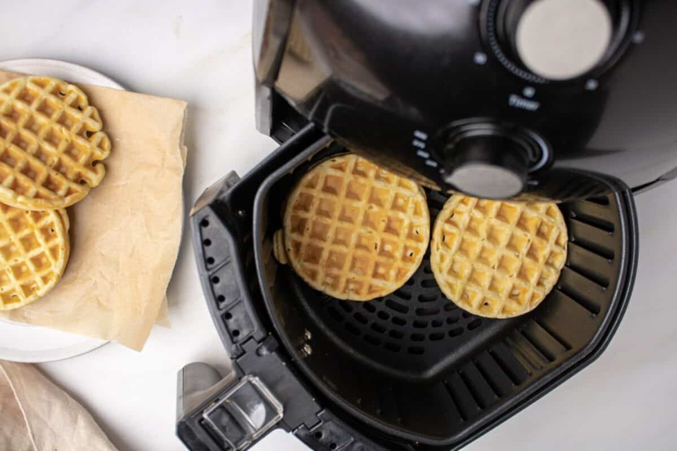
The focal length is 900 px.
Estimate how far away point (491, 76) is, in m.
0.410
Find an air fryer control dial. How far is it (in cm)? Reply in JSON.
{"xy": [487, 165], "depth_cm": 42.4}
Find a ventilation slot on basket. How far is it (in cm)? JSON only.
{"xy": [592, 220], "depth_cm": 60.4}
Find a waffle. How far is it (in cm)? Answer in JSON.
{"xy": [355, 228], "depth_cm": 64.2}
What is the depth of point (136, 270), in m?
0.707
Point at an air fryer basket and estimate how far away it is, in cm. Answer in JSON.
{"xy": [440, 340], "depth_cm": 64.9}
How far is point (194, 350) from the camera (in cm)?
72.4
